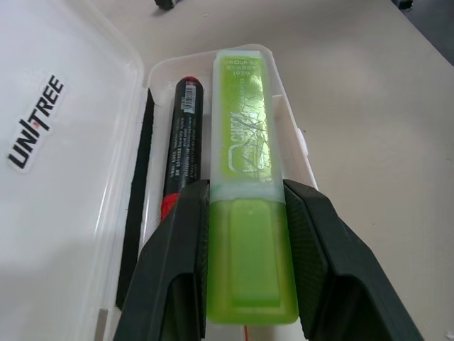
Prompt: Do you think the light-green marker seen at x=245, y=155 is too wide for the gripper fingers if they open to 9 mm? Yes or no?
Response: Yes

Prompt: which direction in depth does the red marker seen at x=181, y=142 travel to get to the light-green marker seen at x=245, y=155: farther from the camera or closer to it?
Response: closer

